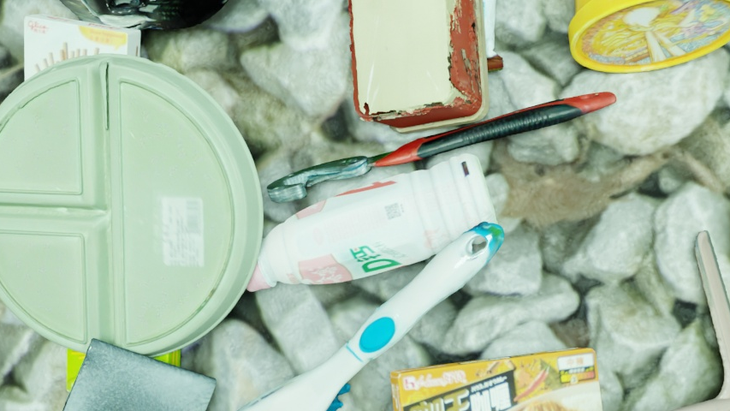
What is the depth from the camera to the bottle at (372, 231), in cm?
59.3
